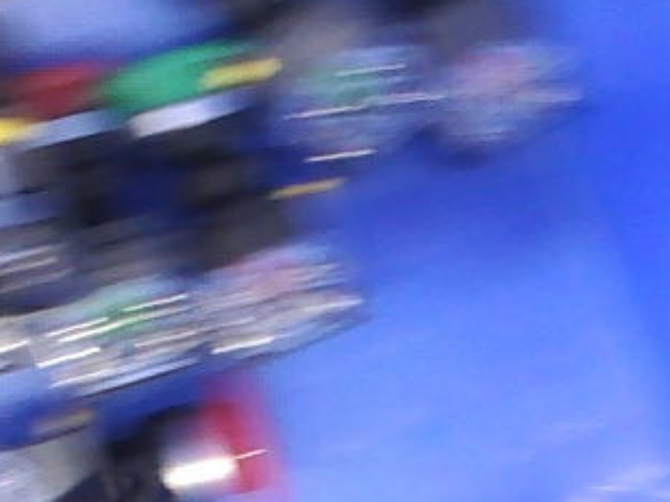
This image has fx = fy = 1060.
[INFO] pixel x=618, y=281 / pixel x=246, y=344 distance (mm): 113
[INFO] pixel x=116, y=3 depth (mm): 294
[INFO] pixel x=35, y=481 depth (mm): 253
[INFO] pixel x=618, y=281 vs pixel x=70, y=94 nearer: pixel x=70, y=94
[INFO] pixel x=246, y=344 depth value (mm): 265
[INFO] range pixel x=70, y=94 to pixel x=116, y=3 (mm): 43
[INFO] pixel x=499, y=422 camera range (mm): 302
